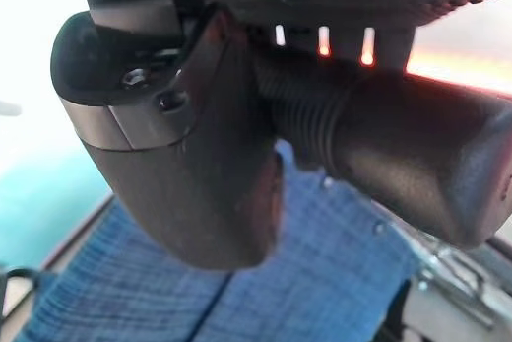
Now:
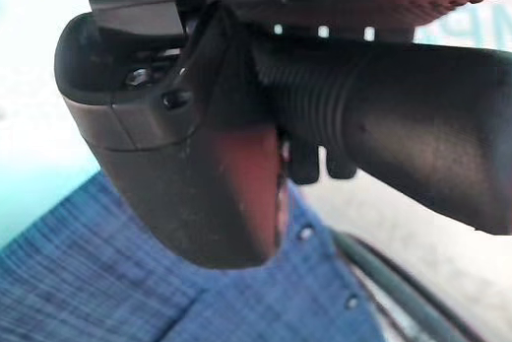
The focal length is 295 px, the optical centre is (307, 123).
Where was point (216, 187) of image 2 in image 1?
on the gripper
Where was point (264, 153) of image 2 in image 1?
on the gripper
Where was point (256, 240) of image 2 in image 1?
on the gripper
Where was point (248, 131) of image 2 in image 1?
on the gripper
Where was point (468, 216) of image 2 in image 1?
on the gripper
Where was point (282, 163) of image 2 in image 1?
on the gripper
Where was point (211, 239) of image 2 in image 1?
on the gripper
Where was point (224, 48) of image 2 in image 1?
on the gripper
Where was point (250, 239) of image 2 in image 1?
on the gripper
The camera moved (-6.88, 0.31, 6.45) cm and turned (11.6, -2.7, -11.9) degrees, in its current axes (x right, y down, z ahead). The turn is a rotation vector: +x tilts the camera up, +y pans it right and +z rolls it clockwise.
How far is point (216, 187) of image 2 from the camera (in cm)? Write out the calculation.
Match in image 1: it moves with the camera, so can't triangulate
Depth by eye ≈ 6.6 cm
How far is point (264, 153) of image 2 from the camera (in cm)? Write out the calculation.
Match in image 1: it moves with the camera, so can't triangulate
Depth by eye ≈ 8.1 cm
